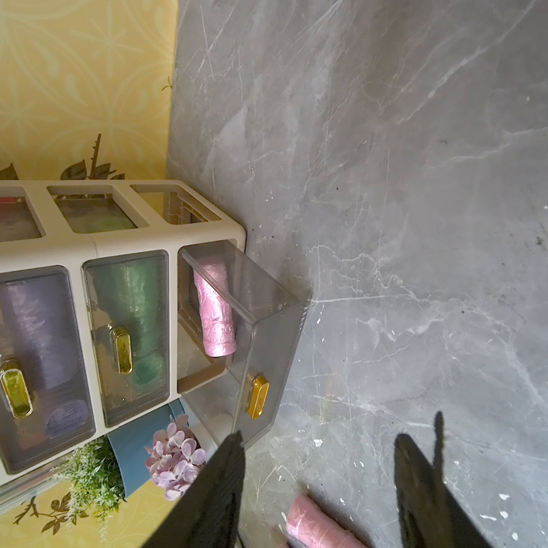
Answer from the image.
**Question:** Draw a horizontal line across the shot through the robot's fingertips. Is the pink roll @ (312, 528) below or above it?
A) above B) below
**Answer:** B

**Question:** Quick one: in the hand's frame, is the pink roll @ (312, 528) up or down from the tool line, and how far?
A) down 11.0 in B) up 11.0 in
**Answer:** A

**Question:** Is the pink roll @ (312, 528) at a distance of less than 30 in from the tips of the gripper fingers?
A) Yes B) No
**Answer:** A

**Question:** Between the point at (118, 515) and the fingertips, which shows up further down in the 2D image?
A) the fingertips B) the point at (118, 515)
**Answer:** B

